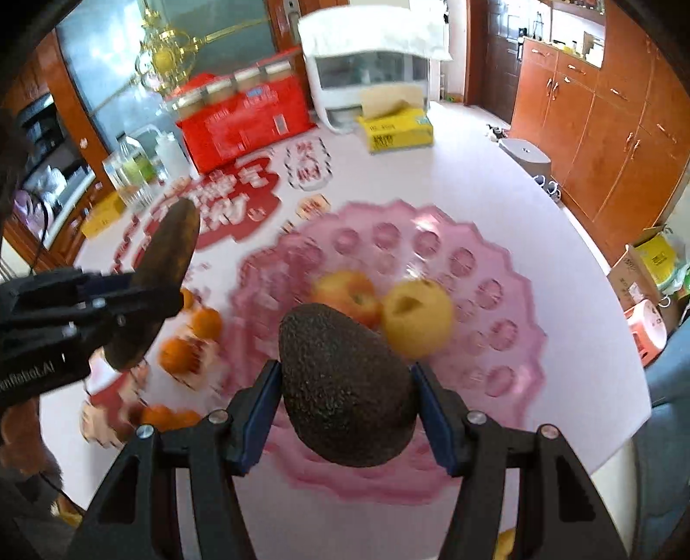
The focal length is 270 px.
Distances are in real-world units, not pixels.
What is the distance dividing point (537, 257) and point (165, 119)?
91.8cm

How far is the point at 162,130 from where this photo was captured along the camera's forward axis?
1.547 ft

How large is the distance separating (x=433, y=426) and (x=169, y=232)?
158mm

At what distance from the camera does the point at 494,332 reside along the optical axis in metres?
0.21

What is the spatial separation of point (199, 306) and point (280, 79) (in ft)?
1.59

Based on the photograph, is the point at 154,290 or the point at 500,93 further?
the point at 500,93

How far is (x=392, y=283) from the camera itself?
0.28 meters

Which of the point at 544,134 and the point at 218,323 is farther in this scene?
the point at 544,134

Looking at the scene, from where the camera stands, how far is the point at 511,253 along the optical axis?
0.30 metres

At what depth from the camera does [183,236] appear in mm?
129

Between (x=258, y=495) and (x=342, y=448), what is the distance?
19.5 centimetres

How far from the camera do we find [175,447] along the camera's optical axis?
5.8 cm

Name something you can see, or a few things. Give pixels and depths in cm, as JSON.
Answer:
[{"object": "red apple", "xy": [346, 294], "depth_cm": 22.3}, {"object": "yellow apple", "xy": [418, 316], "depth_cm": 20.5}, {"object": "dark avocado", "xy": [346, 383], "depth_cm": 8.7}, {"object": "banana", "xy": [164, 275], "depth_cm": 12.8}, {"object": "pink plate", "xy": [498, 301], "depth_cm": 21.4}]

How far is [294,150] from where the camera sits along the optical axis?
0.51m

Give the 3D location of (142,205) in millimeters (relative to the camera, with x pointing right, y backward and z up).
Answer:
(-504, -504, 195)

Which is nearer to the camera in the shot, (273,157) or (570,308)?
(570,308)

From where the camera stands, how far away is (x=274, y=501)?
0.581 feet

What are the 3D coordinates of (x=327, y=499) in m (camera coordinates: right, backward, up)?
(-0.016, -0.176, -0.195)
